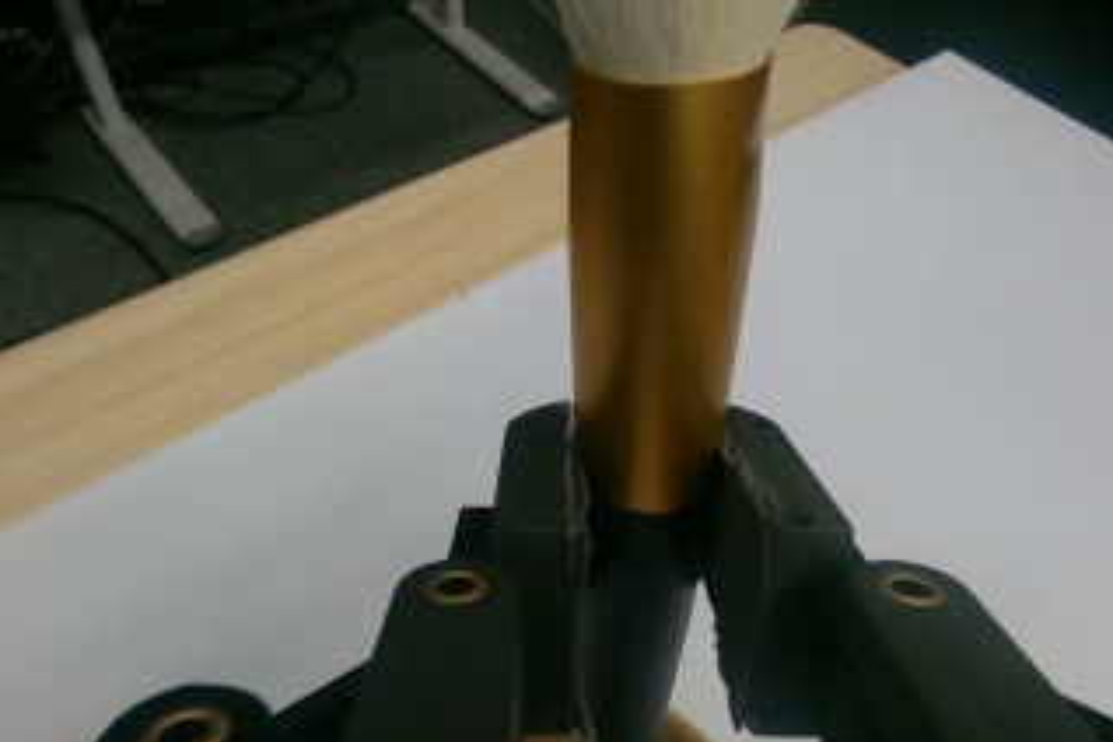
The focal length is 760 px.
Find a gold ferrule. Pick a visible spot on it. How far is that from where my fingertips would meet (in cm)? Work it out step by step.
Where the fingertips would meet: at (635, 470), depth ~ 11.4 cm
Gold ferrule: at (666, 138), depth ~ 6.9 cm
Ahead = object depth - fingertip depth = 6.9 - 11.4 = -4.5 cm
Right of the fingertips ~ -0.1 cm
Down from the fingertips ~ -3.3 cm
Straight-line distance = sqrt(ahead**2 + right**2 + down**2) = sqrt((-4.5)**2 + (-0.1)**2 + (-3.3)**2) = 5.6 cm
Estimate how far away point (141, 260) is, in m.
1.26
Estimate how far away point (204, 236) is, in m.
1.26
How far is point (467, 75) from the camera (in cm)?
163.0
